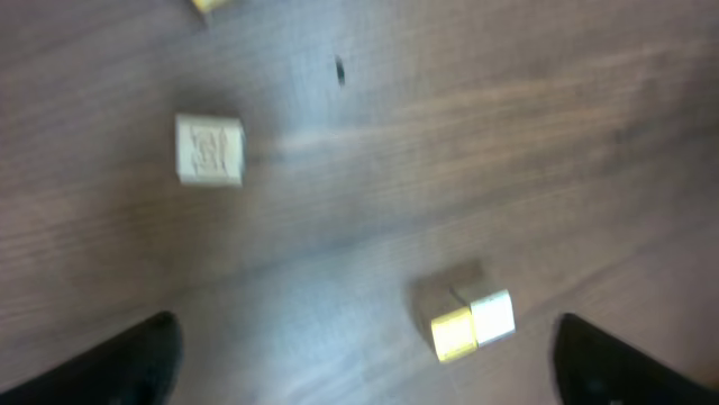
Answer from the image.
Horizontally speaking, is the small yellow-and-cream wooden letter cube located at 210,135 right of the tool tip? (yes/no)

no

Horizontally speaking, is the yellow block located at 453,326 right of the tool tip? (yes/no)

yes

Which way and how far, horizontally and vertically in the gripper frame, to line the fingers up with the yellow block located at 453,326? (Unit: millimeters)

right by 63 mm; down by 111 mm

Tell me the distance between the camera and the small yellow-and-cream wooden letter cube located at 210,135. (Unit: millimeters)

181 mm

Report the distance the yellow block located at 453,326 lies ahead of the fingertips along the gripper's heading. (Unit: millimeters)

114 mm

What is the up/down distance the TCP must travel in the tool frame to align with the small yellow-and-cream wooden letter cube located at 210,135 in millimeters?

up by 23 mm

